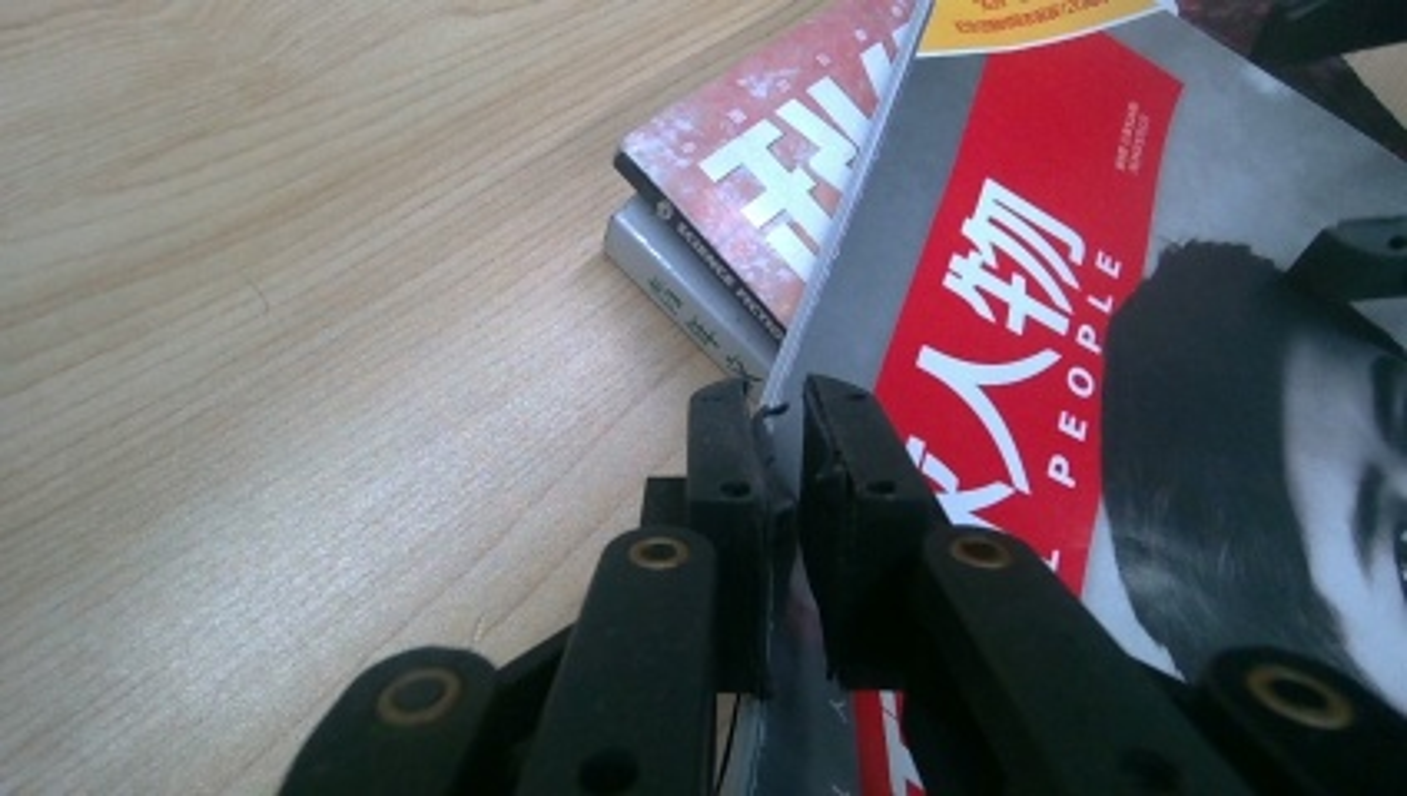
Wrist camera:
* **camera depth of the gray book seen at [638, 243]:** 146 millimeters
